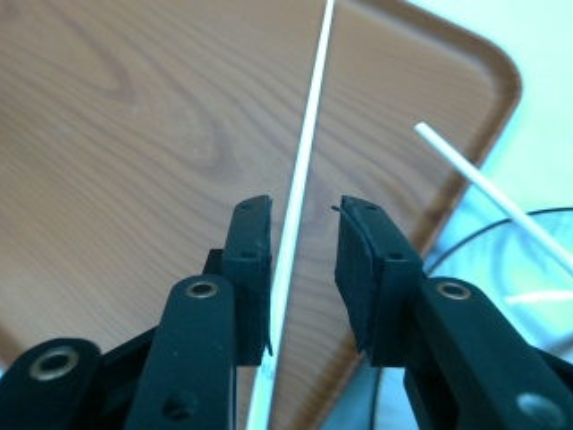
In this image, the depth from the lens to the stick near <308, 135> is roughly 19.5 centimeters.
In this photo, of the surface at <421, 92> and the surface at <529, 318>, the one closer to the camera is the surface at <529, 318>.
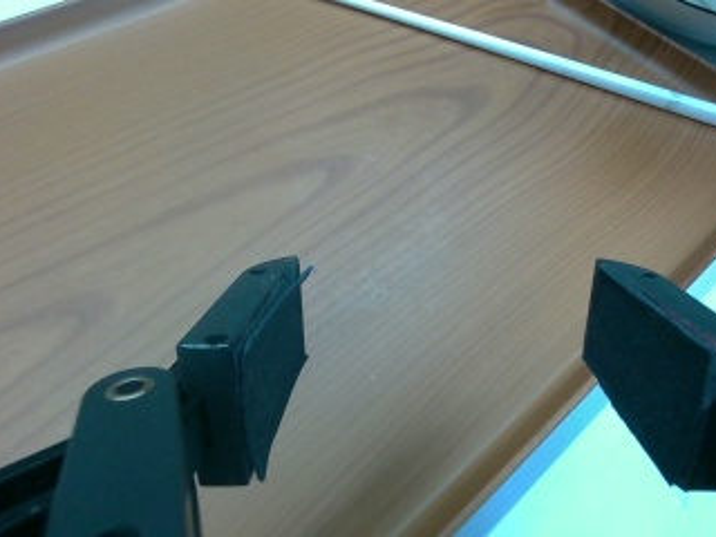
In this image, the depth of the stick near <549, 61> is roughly 22.2 centimeters.
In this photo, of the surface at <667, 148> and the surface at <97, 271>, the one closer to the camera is the surface at <97, 271>.
